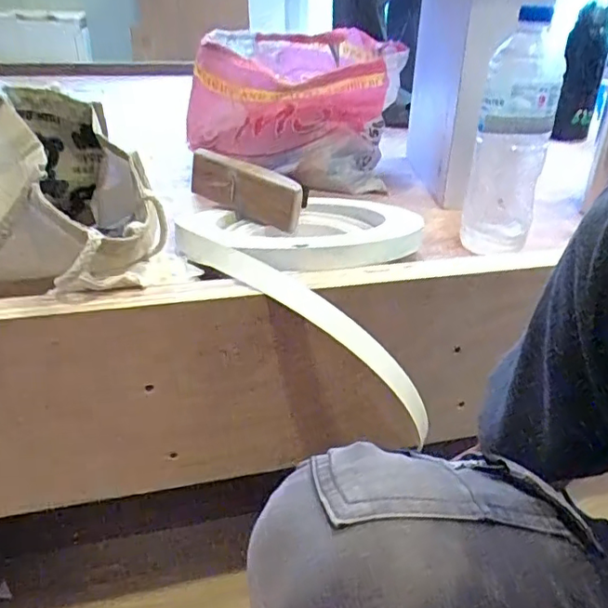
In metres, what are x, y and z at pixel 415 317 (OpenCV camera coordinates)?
(0.105, 0.013, 0.536)

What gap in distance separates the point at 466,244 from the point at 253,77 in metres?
0.39

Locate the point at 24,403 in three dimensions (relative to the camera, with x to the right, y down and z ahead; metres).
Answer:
(-0.228, 0.081, 0.463)

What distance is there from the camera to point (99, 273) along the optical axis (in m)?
0.49

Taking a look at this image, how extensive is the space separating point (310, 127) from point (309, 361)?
16.74 inches

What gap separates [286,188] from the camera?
2.088ft

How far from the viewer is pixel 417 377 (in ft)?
1.89

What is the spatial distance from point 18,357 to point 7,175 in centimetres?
15.2

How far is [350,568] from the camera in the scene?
225 millimetres

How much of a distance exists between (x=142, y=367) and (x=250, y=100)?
45.7 centimetres

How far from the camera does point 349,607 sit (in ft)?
0.73

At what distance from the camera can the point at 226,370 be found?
508mm

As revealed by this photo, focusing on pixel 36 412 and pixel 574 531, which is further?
pixel 36 412

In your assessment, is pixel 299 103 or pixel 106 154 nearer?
pixel 106 154

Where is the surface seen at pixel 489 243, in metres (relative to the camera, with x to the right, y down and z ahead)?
(0.216, -0.071, 0.661)

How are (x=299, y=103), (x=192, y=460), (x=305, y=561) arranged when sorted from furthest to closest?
(x=299, y=103)
(x=192, y=460)
(x=305, y=561)

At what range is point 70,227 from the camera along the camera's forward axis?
44.8cm

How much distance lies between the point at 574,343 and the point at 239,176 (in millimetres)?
453

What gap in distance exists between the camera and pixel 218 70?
761mm

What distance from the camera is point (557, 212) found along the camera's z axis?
2.607 feet

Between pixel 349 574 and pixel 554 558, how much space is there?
117 mm

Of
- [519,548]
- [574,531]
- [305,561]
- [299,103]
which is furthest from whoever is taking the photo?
[299,103]
